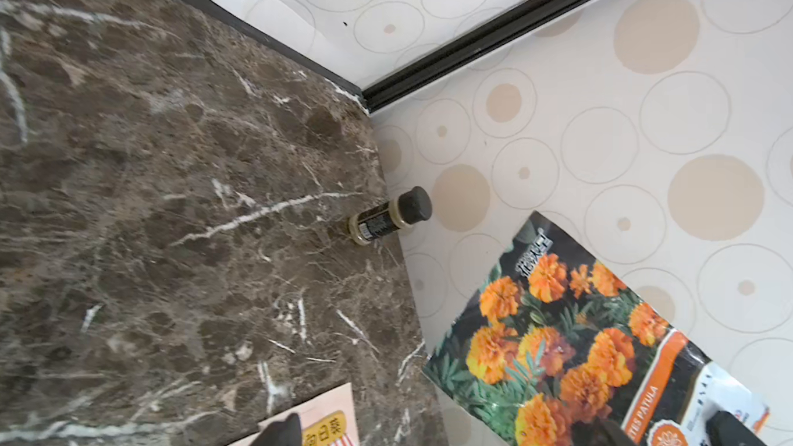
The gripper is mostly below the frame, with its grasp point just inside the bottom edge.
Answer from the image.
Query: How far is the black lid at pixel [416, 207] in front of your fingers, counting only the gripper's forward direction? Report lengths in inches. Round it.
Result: 14 inches.
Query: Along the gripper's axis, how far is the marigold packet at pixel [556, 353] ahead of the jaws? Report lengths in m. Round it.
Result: 0.10 meters.
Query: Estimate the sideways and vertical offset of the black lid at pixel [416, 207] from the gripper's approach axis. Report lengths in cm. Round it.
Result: Left 3 centimeters, down 11 centimeters.
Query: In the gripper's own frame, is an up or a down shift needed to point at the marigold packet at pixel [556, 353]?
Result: Down.
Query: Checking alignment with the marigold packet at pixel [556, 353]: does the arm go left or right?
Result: Right.
